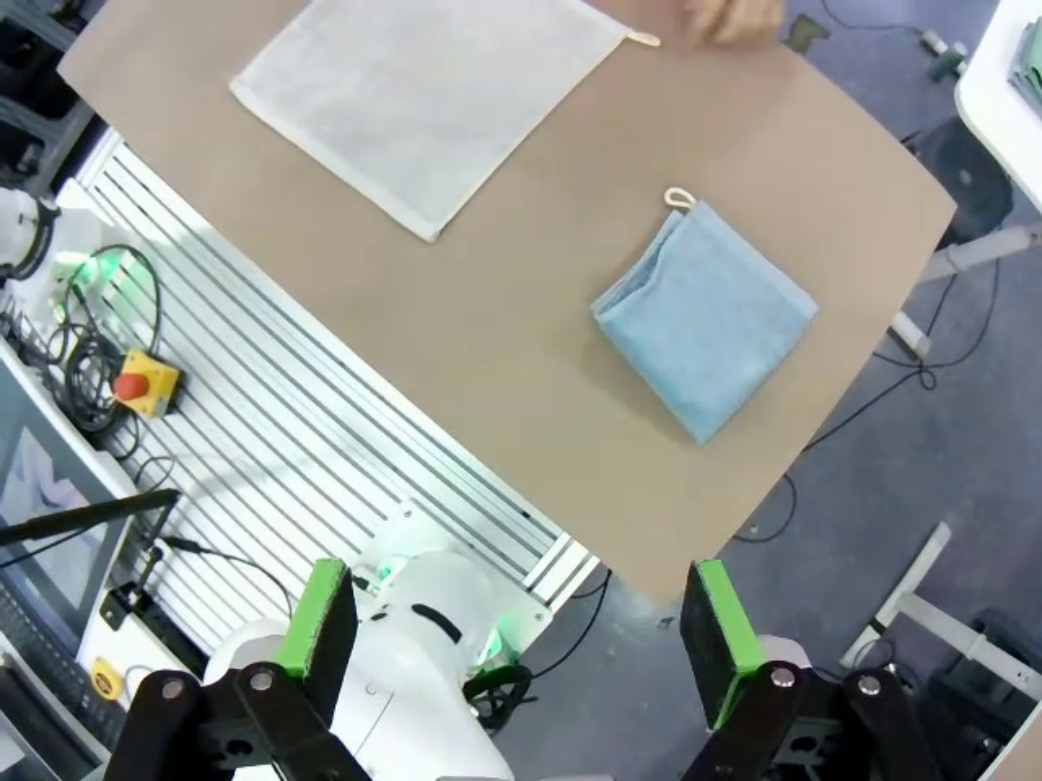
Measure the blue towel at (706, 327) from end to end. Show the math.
Real size ~ 16.9 cm
Edge pixels: (635, 264), (764, 378)
Size in pixels = sqrt((764 - 635)**2 + (378 - 264)**2) = 172 px
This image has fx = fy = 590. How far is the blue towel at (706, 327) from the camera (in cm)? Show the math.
Depth = focal length * real size / size in pixels = 590 * 16.9 / 172 = 58.0 cm
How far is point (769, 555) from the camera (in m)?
1.45
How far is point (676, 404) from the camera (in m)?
0.55
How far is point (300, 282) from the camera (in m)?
0.59
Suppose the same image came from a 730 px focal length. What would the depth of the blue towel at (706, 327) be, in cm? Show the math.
Depth = focal length * real size / size in pixels = 730 * 16.9 / 172 = 71.7 cm
